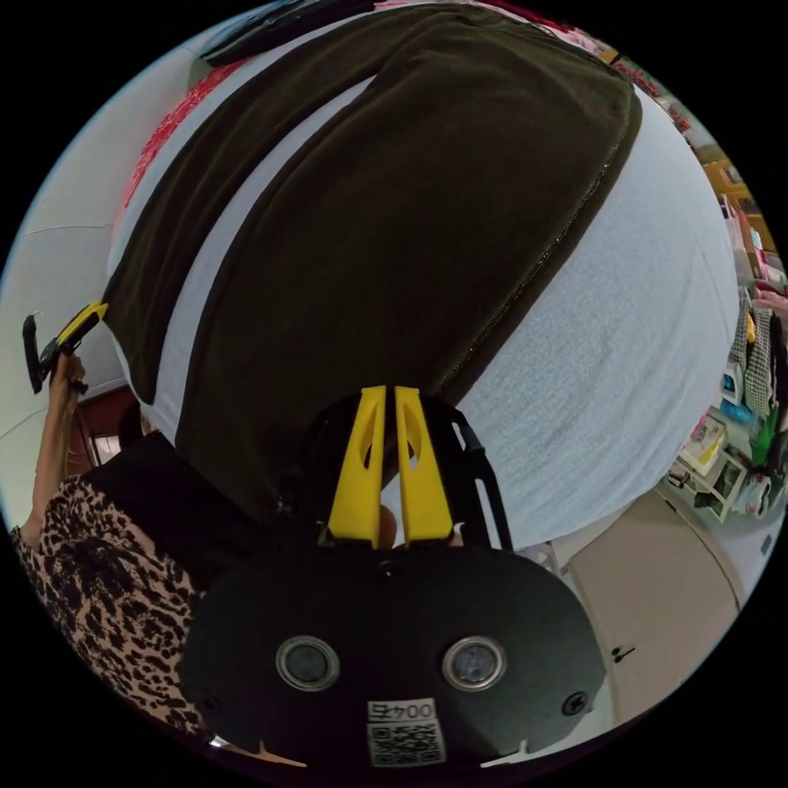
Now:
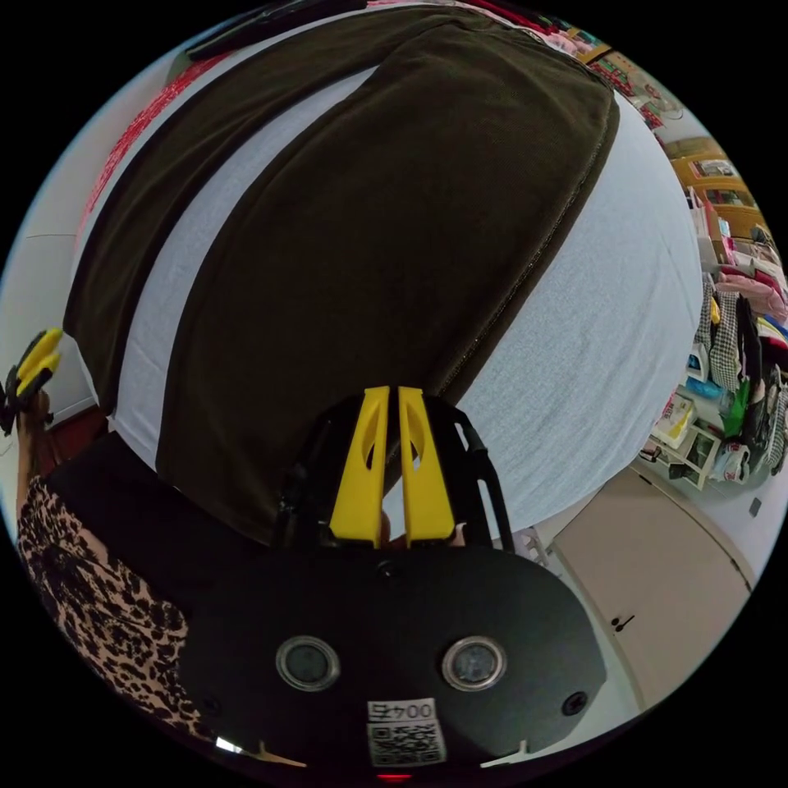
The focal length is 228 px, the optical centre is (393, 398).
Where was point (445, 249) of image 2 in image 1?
[446, 247]
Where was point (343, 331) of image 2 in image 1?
[343, 329]
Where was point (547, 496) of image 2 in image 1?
[554, 515]
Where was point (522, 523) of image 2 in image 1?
[526, 540]
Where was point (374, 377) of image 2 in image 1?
[372, 376]
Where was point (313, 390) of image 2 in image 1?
[314, 384]
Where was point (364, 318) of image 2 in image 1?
[363, 317]
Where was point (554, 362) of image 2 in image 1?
[568, 370]
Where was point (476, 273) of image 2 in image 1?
[479, 272]
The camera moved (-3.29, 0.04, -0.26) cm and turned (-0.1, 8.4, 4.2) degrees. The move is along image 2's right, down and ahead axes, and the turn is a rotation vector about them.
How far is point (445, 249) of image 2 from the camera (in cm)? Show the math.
Match in image 1: (446, 247)
Lens distortion: too large to triangulate
Depth by eye ≈ 16.4 cm
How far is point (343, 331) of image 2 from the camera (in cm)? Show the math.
Match in image 1: (343, 329)
Lens distortion: small
Without the rotation = (343, 329) rotated by (0.1, -8.4, -4.2) degrees = (301, 331)
Shift in x = 301 − 343 = -42 px
Pixels from centre = 301 − 393 = -92 px
Depth = (focal length × move right − pixels from centre × move ahead) / shift = (228 × (-3.29) − (-92) × (-0.26)) / (-42) = (-750.12 − 23.92) / (-42) = -774.04 / (-42) = 18.4 cm
